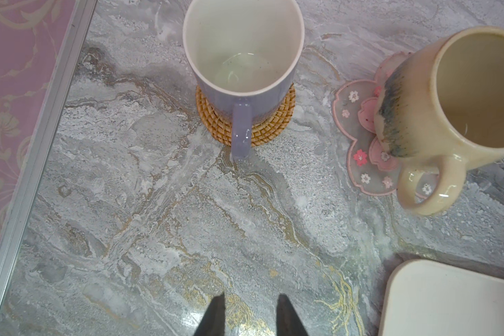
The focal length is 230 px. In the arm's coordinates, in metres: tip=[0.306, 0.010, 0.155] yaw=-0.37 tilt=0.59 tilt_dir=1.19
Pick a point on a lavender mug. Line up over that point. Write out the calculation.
Lavender mug: pixel (243, 23)
Where the gripper would land: (248, 246)
Error right in the picture ~ -0.004 m
Error up in the picture ~ 0.195 m
Picture right, in the arm's axes = (cos(yaw), sin(yaw)) = (cos(-0.37), sin(-0.37)) = (0.932, -0.362)
Picture up, in the arm's axes = (-sin(yaw), cos(yaw)) = (0.362, 0.932)
Move = error right * picture right + error up * picture up = -0.004 * (0.932, -0.362) + 0.195 * (0.362, 0.932) = (0.067, 0.183) m
Target = tip + move = (0.306, 0.010) + (0.067, 0.183) = (0.373, 0.193) m
Length of the move = sqrt(0.067**2 + 0.183**2) = 0.195 m
Lined up already (within 0.02 m)? 0.195 >= 0.02, so no
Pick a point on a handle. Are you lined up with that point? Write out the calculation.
Handle: pixel (451, 165)
Where the gripper would land: (248, 246)
Error right in the picture ~ 0.148 m
Error up in the picture ~ 0.066 m
Picture right, in the arm's axes = (cos(yaw), sin(yaw)) = (cos(-0.37), sin(-0.37)) = (0.932, -0.362)
Picture up, in the arm's axes = (-sin(yaw), cos(yaw)) = (0.362, 0.932)
Move = error right * picture right + error up * picture up = 0.148 * (0.932, -0.362) + 0.066 * (0.362, 0.932) = (0.162, 0.008) m
Target = tip + move = (0.306, 0.010) + (0.162, 0.008) = (0.468, 0.018) m
Length of the move = sqrt(0.162**2 + 0.008**2) = 0.162 m
Lined up (within 0.02 m)? 0.162 >= 0.02, so no
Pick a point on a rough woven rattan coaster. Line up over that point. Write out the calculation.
Rough woven rattan coaster: pixel (265, 131)
Where the gripper would land: (248, 246)
Error right in the picture ~ 0.019 m
Error up in the picture ~ 0.114 m
Picture right, in the arm's axes = (cos(yaw), sin(yaw)) = (cos(-0.37), sin(-0.37)) = (0.932, -0.362)
Picture up, in the arm's axes = (-sin(yaw), cos(yaw)) = (0.362, 0.932)
Move = error right * picture right + error up * picture up = 0.019 * (0.932, -0.362) + 0.114 * (0.362, 0.932) = (0.059, 0.099) m
Target = tip + move = (0.306, 0.010) + (0.059, 0.099) = (0.365, 0.109) m
Length of the move = sqrt(0.059**2 + 0.099**2) = 0.115 m
Lined up already (within 0.02 m)? 0.115 >= 0.02, so no
